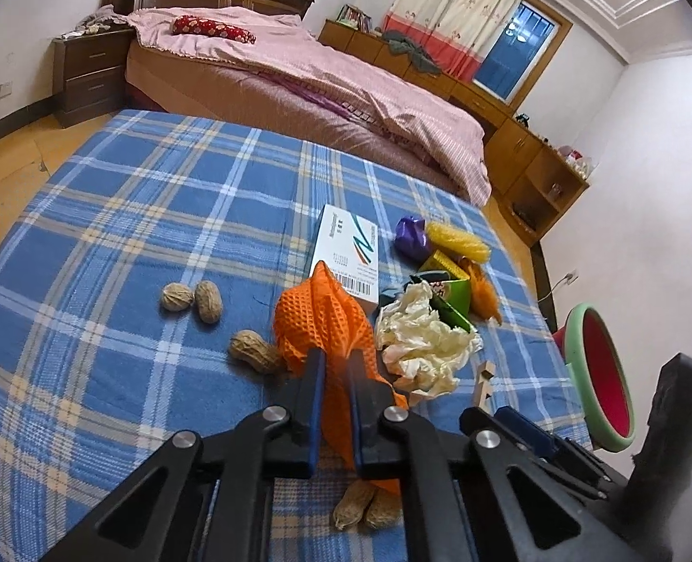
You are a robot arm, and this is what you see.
Depth to the peanuts at (254,350), please. Use metres.
0.144 m.
Is the point at (216,429) nearer to the camera than the point at (520,285), or the other way round?
The point at (216,429).
Work out how far the checked bench at (102,232) is from the camera's viewpoint. Use metres.
0.153 m.
Pick the farther one: the point at (173,255) or the point at (323,461).
The point at (173,255).
Measure how far the peanuts at (254,350) and the point at (323,461) are from each other. Use metres.
0.068 m.
please estimate depth for the point at (200,393)
Use metres.
0.128 m.
